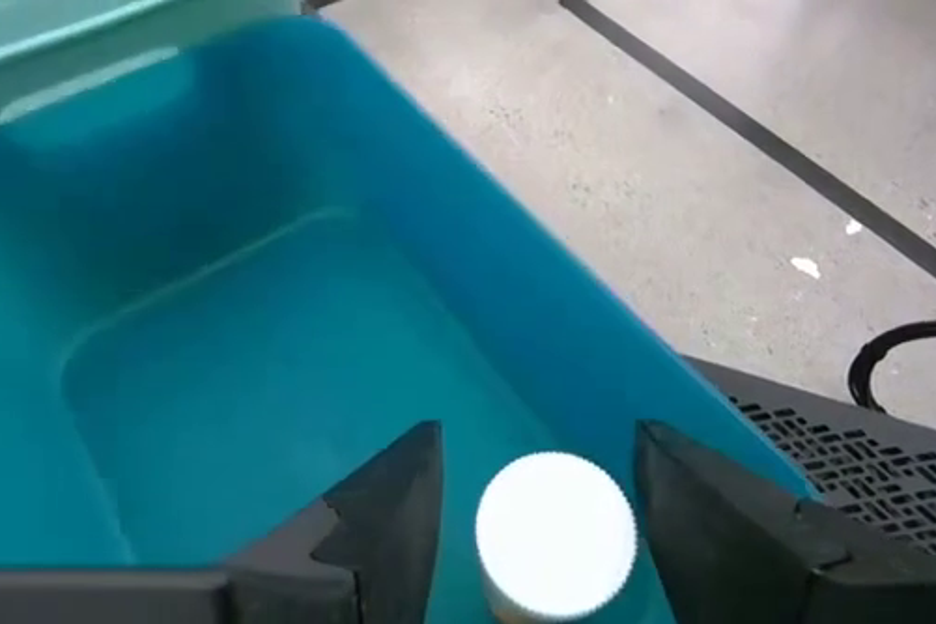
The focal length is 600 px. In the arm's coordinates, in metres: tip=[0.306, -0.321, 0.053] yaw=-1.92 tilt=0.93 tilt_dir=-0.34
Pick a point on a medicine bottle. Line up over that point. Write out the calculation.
Medicine bottle: at (555, 535)
Spot straight below the gripper: (519, 530)
Offset right in the picture: about 0.001 m
Offset up in the picture: about -0.019 m
Picture right, in the arm's axes = (cos(yaw), sin(yaw)) = (cos(-1.92), sin(-1.92)) = (-0.342, -0.940)
Picture up, in the arm's axes = (-sin(yaw), cos(yaw)) = (0.940, -0.342)
Move = offset right * picture right + offset up * picture up = 0.001 * (-0.342, -0.940) + (-0.019) * (0.940, -0.342) = (-0.018, 0.006) m
Target = tip + move = (0.306, -0.321) + (-0.018, 0.006) = (0.288, -0.315) m
Length of the move = sqrt((-0.018)^2 + 0.006^2) = 0.019 m
Lined up before moving (within 0.02 m)? 0.019 < 0.02, so yes
